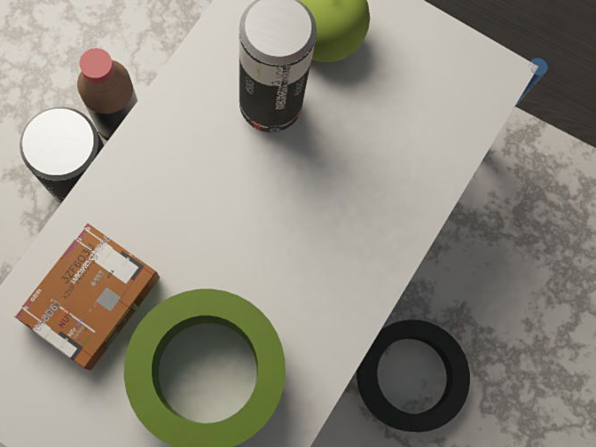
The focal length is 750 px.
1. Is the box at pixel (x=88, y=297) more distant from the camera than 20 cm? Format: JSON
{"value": true}
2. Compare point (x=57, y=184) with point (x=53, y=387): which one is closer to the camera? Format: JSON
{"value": "point (x=53, y=387)"}
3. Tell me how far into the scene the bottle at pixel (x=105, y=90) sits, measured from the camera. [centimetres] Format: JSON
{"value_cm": 70.4}
